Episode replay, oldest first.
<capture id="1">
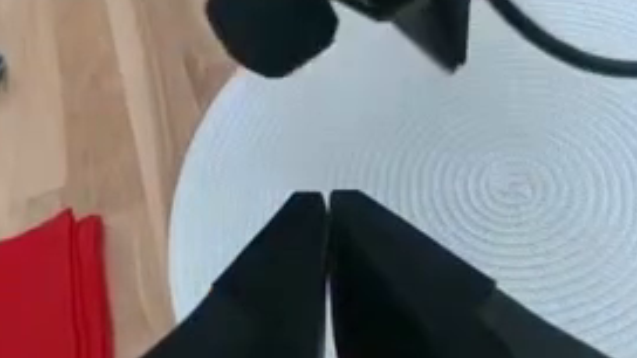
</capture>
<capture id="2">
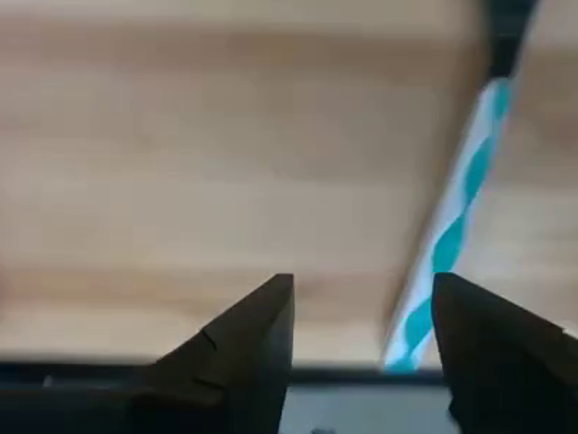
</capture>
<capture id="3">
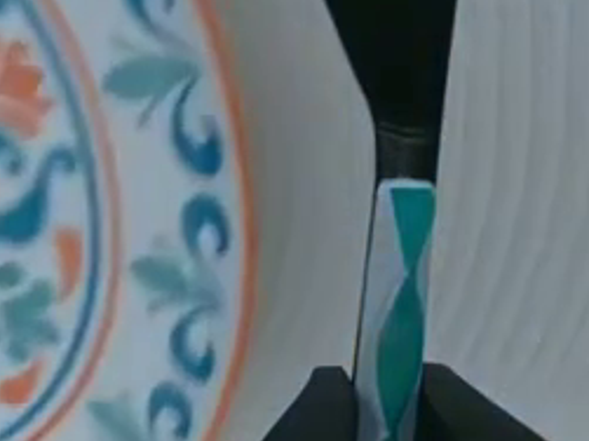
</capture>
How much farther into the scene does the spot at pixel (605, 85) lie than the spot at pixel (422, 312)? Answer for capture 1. It's 13.6 inches farther away.
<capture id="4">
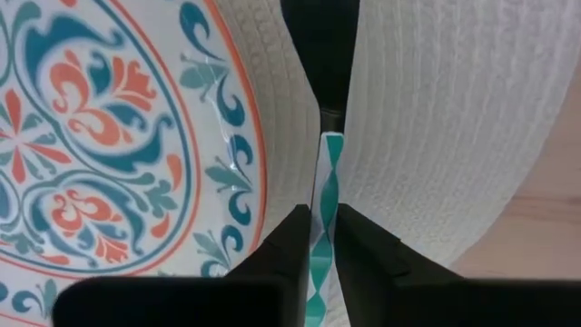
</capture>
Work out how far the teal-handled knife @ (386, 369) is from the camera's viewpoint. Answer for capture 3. Maybe 3.6 inches.
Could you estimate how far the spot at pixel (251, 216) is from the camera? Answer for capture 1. 16.4 inches or so.
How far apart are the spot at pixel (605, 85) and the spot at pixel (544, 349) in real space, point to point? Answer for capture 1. Around 15.0 inches, point to point.
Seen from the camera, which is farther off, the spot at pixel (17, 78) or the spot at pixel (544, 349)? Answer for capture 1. The more distant is the spot at pixel (17, 78).
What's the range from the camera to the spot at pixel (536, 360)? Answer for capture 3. It's roughly 5.6 inches from the lens.
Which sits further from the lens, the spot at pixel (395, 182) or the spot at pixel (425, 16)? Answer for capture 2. It would be the spot at pixel (395, 182).
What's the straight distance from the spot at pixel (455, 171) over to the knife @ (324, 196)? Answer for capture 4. approx 2.0 inches
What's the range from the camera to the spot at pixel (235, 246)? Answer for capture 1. Approximately 16.1 inches.
